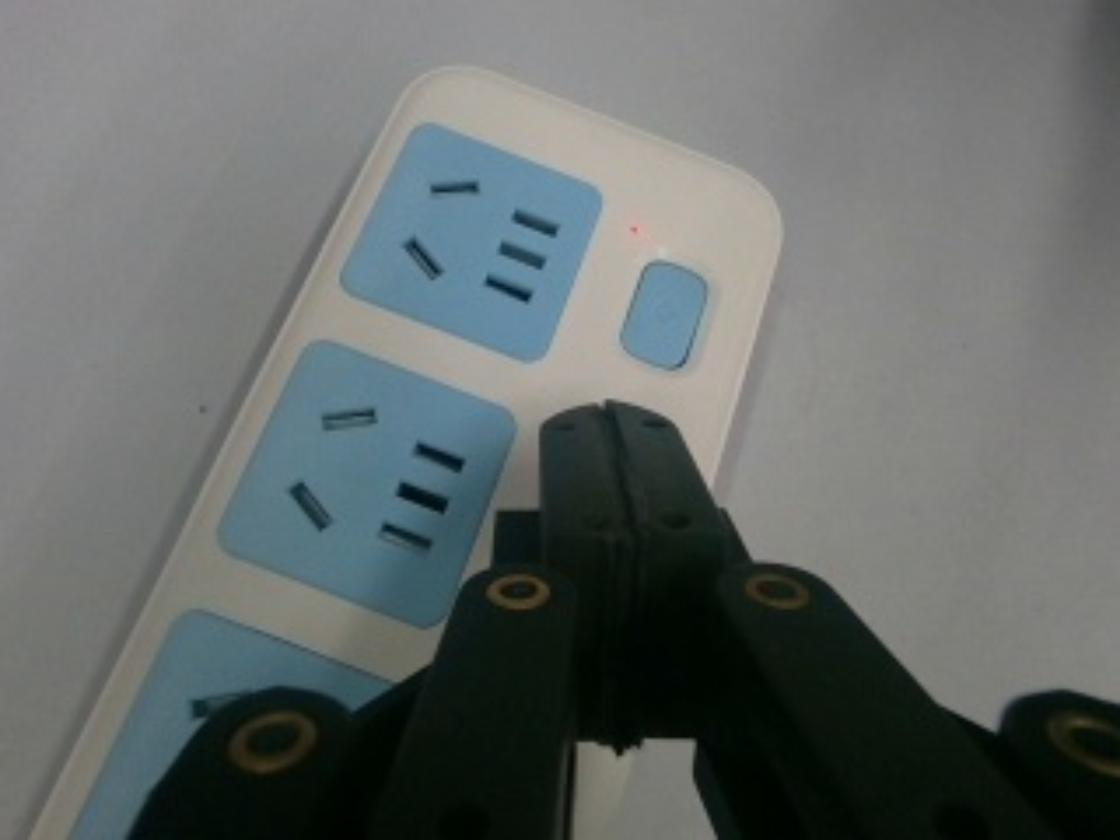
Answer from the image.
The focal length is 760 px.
Let me check the distance from the tiny red indicator light @ <663, 250> to the switch @ <666, 313>. Best guess: 11mm.
Looking at the switch @ <666, 313>, how wide is it? 12mm or so.
Jaw opening for the blue socket faces @ <474, 243>? Around 34mm, I'd say.
Distance from the white power strip @ <316, 404> to the blue socket faces @ <474, 243>? ~36mm
